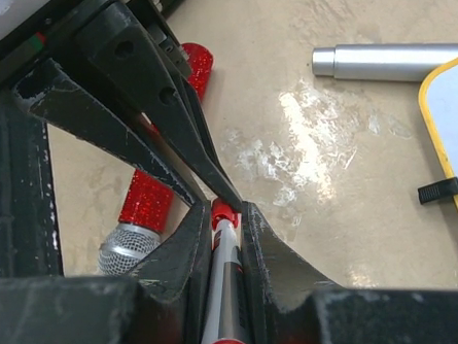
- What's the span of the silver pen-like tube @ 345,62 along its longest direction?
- approx. 11.1 cm
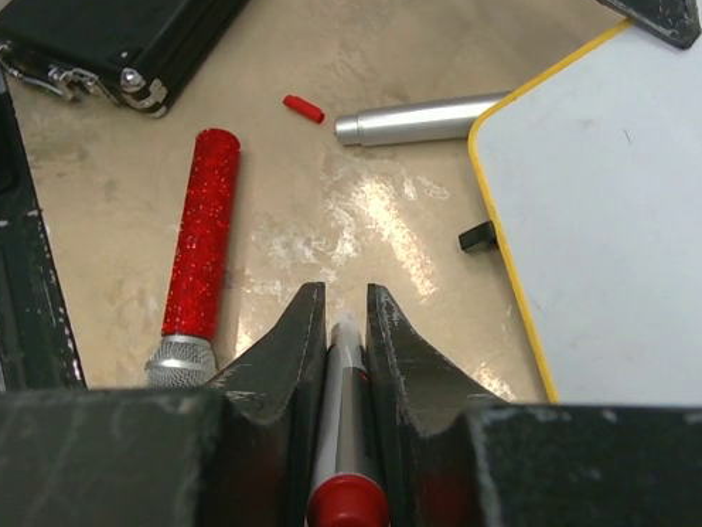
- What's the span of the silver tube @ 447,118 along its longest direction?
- approx. 12.0 cm
